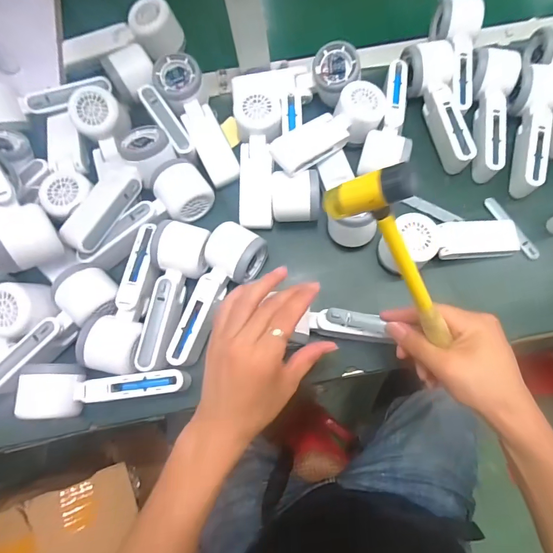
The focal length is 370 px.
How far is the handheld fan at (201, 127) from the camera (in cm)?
47.3
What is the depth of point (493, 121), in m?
0.439
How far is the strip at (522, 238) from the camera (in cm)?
46.2
